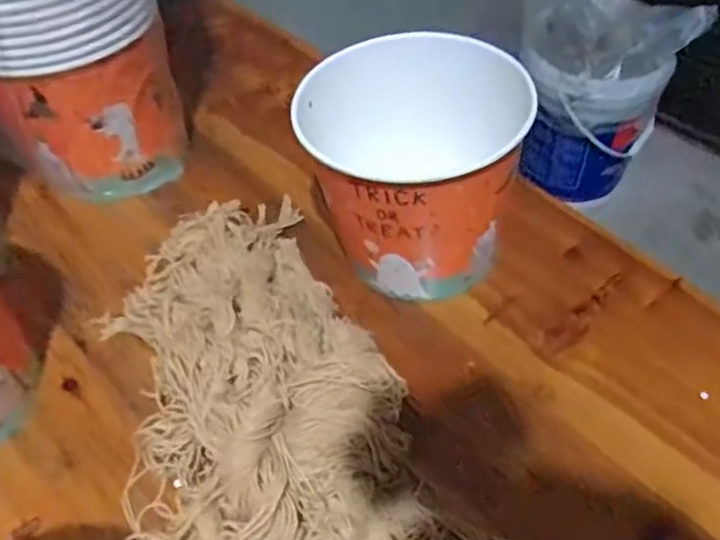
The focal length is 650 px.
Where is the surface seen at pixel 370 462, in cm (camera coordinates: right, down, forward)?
(0.7, 11.4, 37.4)

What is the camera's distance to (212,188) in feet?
2.039

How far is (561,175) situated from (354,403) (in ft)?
3.834

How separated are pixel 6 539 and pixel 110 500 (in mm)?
62

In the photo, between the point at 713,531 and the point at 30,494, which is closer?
the point at 713,531

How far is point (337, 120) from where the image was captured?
479 mm

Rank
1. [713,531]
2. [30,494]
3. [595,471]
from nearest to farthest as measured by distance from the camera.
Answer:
[713,531], [595,471], [30,494]

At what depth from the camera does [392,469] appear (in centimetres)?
37.5

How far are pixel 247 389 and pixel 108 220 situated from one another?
0.283m

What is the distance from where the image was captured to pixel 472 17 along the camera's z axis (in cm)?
133.7

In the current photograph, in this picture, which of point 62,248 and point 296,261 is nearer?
point 296,261

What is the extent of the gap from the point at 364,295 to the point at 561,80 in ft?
3.113

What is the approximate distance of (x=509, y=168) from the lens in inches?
17.13

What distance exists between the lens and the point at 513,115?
436mm

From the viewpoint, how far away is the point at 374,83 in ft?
1.583

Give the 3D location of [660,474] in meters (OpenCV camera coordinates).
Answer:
(0.192, 0.130, 0.386)

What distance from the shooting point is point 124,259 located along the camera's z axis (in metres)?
0.568

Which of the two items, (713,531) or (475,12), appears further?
(475,12)

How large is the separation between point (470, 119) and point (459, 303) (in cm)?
13.7

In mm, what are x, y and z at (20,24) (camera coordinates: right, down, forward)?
(-232, -167, 500)

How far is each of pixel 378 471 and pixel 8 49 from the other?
399 mm

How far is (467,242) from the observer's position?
0.461 meters

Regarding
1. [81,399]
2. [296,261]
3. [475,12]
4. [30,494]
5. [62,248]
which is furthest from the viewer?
[475,12]
